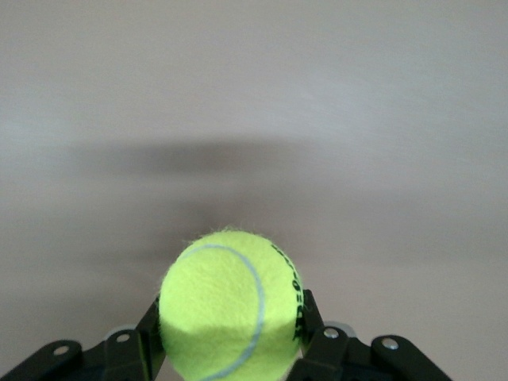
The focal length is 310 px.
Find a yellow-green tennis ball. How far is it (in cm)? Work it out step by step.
Location: (232, 298)
Endpoints: (159, 305), (302, 305)
Span in the image = 302 - 159 = 143 px
Physical span ~ 6.0 cm
Depth = focal length * physical span / span in the image = 310 * 6.0 / 143 = 13.0 cm
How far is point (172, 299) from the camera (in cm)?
12.5
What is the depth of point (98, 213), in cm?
28.6
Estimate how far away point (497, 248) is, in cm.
27.6
